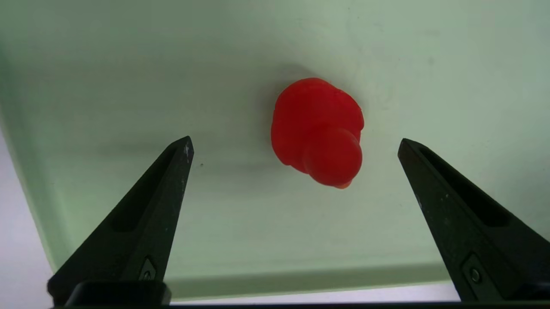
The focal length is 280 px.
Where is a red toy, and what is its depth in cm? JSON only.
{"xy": [318, 125], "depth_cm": 12.5}
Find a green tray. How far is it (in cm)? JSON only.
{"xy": [132, 74], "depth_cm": 13.7}
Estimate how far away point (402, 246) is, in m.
0.18
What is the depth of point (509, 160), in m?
0.17
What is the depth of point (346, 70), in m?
0.14
